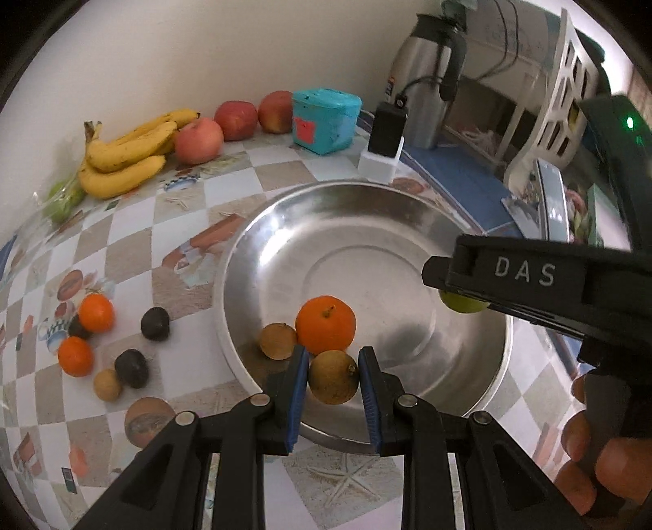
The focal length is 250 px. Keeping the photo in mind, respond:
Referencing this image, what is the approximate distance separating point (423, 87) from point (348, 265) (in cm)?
35.8

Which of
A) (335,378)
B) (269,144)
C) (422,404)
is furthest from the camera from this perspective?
(269,144)

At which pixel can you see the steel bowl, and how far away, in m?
(261, 245), 0.199 m

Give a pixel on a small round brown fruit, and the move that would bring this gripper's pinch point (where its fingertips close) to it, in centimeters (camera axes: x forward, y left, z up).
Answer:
[333, 377], offset (-2.3, -0.2, -0.6)

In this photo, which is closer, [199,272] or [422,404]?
[422,404]

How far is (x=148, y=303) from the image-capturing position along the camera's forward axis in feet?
0.573

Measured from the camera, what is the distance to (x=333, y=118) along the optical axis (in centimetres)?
27.1

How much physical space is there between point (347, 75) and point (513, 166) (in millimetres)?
373

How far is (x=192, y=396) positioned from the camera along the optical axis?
0.143 meters

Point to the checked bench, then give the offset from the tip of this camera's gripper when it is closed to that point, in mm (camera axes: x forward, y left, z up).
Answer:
(135, 241), offset (75, 209, 84)

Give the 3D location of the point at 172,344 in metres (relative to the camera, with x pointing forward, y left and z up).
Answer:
(0.161, 0.121, -0.044)

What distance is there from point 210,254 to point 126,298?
94mm

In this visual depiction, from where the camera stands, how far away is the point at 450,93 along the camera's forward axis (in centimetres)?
25.1

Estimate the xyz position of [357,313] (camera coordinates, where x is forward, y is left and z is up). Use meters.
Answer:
(0.193, -0.021, -0.021)

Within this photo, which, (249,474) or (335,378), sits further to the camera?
(335,378)

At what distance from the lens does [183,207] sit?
236 mm

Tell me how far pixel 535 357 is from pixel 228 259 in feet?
0.967

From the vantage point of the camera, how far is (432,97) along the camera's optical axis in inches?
12.08

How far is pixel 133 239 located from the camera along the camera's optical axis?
206 mm

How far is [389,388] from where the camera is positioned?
0.087 metres
